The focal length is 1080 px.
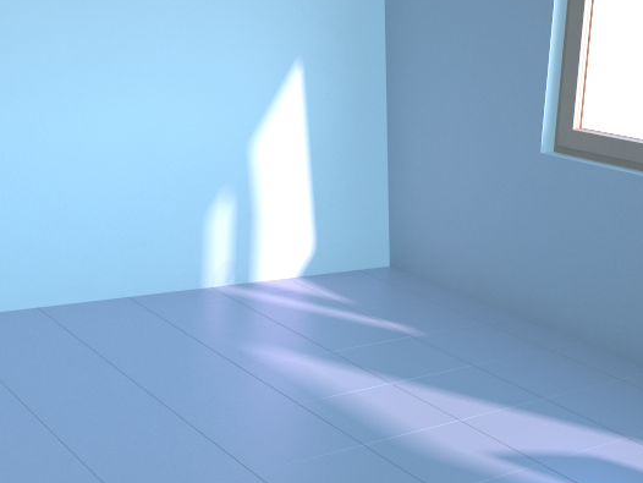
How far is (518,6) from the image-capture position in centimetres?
443

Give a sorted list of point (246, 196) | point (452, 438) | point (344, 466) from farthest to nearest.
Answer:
point (246, 196)
point (452, 438)
point (344, 466)

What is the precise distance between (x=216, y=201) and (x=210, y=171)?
0.13 meters

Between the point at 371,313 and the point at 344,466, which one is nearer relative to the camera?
the point at 344,466

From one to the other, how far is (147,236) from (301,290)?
73 centimetres

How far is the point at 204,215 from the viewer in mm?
4694

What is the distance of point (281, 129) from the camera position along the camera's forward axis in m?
4.87

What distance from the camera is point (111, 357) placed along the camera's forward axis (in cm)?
389

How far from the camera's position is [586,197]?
425 cm

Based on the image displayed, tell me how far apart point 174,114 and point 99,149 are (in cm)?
37

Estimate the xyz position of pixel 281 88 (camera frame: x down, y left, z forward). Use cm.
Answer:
(-69, 18, 485)

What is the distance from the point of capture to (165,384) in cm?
368

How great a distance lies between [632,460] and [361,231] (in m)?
2.13

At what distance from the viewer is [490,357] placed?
4.12 meters

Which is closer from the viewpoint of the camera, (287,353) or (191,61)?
(287,353)

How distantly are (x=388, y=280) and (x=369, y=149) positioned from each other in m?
0.63

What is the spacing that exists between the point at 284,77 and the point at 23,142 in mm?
1238

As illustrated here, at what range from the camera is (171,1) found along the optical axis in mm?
4487

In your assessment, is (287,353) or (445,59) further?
(445,59)

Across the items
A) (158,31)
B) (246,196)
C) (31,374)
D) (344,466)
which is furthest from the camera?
(246,196)

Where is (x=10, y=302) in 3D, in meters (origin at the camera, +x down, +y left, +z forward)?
(0.24, 1.24, 4.32)

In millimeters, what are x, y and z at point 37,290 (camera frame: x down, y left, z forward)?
(194, 1141, 4369)

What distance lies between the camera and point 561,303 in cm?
441
